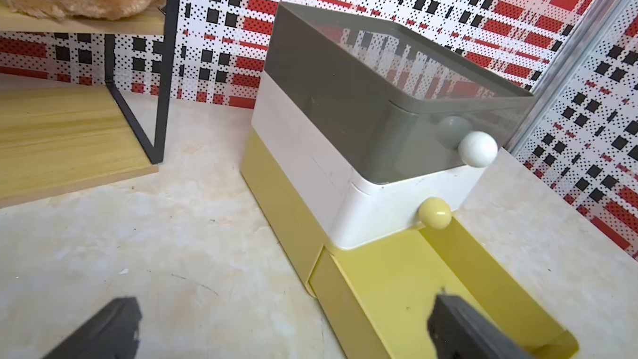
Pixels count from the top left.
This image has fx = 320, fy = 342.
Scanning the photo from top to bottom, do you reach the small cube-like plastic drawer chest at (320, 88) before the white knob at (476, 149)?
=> Yes.
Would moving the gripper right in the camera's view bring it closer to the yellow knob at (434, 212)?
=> Yes.
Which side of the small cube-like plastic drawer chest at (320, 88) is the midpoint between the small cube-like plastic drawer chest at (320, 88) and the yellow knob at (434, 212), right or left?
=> Right.
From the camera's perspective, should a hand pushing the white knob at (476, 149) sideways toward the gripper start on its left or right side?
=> Right.
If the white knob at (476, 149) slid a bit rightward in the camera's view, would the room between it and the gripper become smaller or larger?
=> Larger.
